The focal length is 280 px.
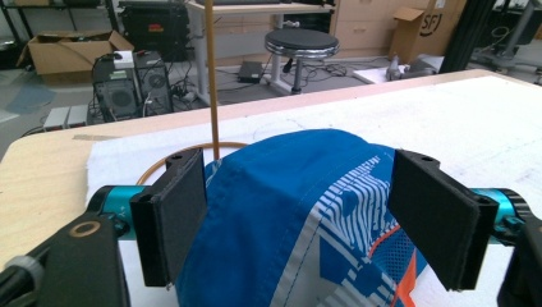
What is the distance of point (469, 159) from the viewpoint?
33.5 cm

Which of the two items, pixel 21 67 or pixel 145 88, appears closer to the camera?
pixel 145 88

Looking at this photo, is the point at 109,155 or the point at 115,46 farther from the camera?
the point at 115,46

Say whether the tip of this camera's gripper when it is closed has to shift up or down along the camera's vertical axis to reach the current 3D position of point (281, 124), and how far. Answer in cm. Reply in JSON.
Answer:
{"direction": "up", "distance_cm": 4.7}

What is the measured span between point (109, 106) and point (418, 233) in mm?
1452

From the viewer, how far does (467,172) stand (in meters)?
0.31

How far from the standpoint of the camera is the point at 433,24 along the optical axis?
261.8 centimetres

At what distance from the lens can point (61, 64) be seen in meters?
1.94

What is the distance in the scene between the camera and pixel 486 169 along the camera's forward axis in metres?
0.32

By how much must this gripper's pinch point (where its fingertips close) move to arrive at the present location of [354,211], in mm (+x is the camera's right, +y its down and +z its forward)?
(25, 17, 2)

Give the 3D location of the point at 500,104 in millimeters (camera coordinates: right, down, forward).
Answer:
(405, -87, 486)

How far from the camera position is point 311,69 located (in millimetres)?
2574

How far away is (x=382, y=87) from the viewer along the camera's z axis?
569 millimetres

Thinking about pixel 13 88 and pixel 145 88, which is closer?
pixel 145 88

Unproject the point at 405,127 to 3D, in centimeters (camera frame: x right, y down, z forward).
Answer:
(19.1, -3.7, 39.4)

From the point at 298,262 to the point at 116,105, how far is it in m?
1.42

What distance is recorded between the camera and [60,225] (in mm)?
245

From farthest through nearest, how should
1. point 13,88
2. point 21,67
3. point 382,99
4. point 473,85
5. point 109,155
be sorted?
point 21,67 > point 13,88 > point 473,85 > point 382,99 > point 109,155

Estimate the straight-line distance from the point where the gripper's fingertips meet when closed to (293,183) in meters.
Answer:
0.01

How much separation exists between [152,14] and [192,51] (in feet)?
1.49

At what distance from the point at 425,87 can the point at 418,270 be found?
440 mm

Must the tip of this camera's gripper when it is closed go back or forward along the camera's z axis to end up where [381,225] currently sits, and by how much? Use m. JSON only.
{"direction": "forward", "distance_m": 0.019}

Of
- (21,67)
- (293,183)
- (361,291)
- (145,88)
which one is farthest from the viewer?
(21,67)

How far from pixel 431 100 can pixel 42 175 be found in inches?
22.43

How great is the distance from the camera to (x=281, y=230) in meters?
0.11

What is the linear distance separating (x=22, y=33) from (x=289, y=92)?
85.68 inches

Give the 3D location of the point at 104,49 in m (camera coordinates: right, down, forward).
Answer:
(-1.191, -0.742, 1.961)
